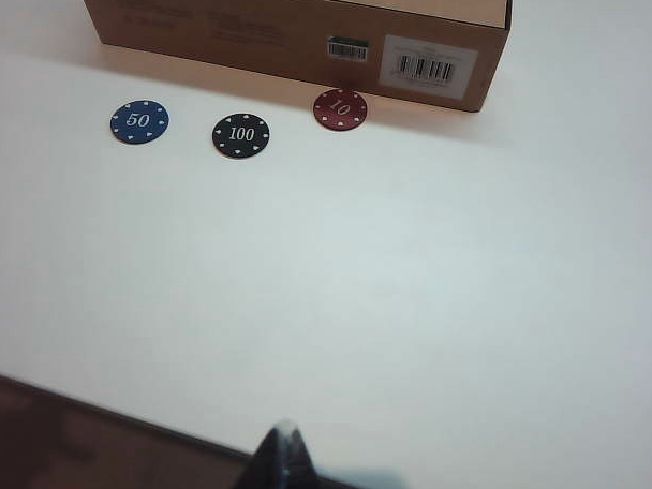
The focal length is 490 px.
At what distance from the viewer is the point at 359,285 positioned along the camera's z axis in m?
0.28

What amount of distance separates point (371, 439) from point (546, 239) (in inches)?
6.24

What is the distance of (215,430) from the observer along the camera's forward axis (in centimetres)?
23.8

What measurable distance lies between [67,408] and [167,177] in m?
0.14

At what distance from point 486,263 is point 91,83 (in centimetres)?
30.1

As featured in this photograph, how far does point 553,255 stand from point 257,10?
0.24 m

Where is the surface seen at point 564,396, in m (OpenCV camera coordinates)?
(0.121, 0.077, 0.248)

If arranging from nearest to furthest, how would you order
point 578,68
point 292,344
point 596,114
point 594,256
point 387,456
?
point 387,456, point 292,344, point 594,256, point 596,114, point 578,68

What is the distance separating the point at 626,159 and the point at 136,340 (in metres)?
0.33

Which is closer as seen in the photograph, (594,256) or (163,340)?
(163,340)

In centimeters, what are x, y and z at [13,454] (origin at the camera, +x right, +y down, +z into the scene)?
(-14.7, 9.9, 23.1)

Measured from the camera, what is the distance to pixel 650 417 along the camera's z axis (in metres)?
0.24

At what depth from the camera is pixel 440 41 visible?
30.6cm

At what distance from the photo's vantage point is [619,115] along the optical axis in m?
0.35

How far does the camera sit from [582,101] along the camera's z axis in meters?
0.35

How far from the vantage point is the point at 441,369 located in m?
0.25

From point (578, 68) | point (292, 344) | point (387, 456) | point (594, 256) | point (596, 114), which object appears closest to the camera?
point (387, 456)

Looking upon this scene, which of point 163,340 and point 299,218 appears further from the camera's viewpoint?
point 299,218

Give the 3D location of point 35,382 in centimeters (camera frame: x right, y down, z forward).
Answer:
(-14.6, 6.9, 24.8)

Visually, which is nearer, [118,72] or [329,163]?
[329,163]

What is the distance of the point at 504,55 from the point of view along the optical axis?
14.81 inches

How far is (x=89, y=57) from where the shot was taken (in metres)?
0.37

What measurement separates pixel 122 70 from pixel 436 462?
33.4 centimetres
